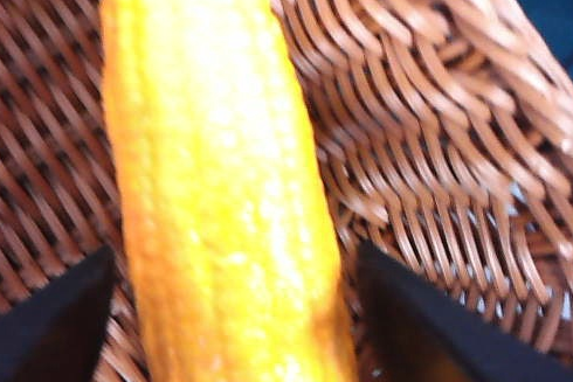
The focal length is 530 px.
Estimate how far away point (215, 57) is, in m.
0.107
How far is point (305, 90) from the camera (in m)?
0.133
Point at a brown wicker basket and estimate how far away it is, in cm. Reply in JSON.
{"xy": [460, 141], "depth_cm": 11.8}
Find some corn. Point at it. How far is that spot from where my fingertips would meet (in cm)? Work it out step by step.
Where the fingertips would meet: at (241, 257), depth ≈ 12.3 cm
Corn: at (232, 245), depth ≈ 10.3 cm
Ahead = object depth − fingertip depth = 10.3 − 12.3 = -2.0 cm
Right of the fingertips ≈ -0.2 cm
Down from the fingertips ≈ -0.7 cm
Distance = √(ahead² + right² + down²) = √((-2.0)² + (-0.2)² + (-0.7)²) = 2.1 cm
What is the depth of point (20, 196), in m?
0.137
